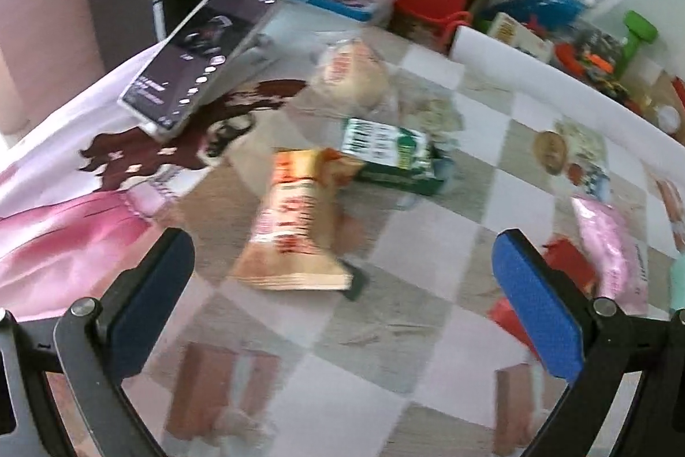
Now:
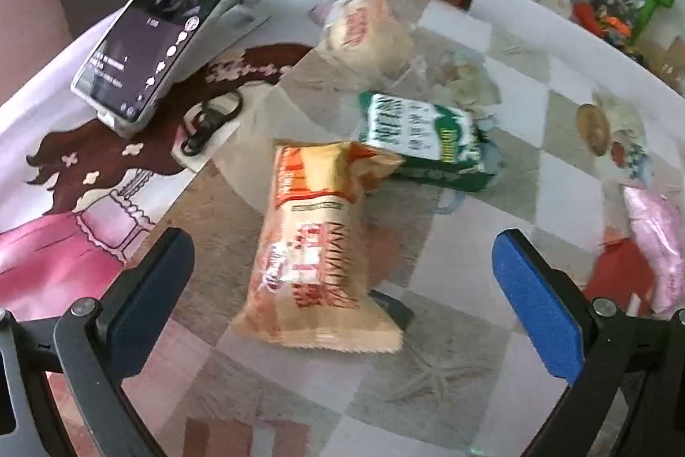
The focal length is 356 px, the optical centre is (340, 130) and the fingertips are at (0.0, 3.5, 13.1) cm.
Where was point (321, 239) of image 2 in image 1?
[298, 206]
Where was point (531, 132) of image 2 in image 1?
[488, 153]
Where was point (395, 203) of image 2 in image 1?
[363, 200]
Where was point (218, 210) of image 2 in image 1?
[229, 192]
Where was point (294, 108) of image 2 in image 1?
[292, 127]
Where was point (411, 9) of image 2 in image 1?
[395, 54]
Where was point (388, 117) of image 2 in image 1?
[360, 135]
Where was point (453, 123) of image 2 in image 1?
[411, 141]
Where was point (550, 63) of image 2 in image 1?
[515, 97]
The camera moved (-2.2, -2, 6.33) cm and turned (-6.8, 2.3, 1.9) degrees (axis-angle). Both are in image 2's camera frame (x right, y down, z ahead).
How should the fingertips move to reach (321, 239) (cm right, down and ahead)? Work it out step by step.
In image 1: (298, 206)
Lens distortion: small
Without the rotation = (298, 206) rotated by (6.8, -2.3, -1.9) degrees = (286, 165)
Shift in y = 165 - 239 = -74 px
Pixels from centre = 165 - 130 = 35 px
Depth = (focal length * move down - pixels from centre * move ahead) / shift = (356 * (-2) - 35 * 6.33) / (-74) = (-712 - 221.55) / (-74) = -933.55 / (-74) = 12.6 cm
Right of the camera = (x - centre x) * depth / focal length = (321 - 340) * 12.6 / 356 = -0.7 cm
Down from the camera = (y - centre y) * depth / focal length = (239 - 130) * 12.6 / 356 = 3.9 cm
From the fingertips = (right, down, depth) - fingertips = (-0.7, 3.9, 12.6) - (0.0, 3.5, 13.1) = (-0.7, 0.4, -0.5) cm
Between the fingers? yes
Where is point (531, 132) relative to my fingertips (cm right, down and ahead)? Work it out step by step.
In image 1: (488, 153)
Lens distortion: too large to triangulate
Depth ~ 23.3 cm
Right of the camera ~ 14.0 cm
Down from the camera ~ 0.1 cm
From the fingertips = (right, down, depth) - fingertips = (14.0, 0.1, 23.3) - (0.0, 3.5, 13.1) = (14.0, -3.4, 10.2) cm
Between the fingers? no
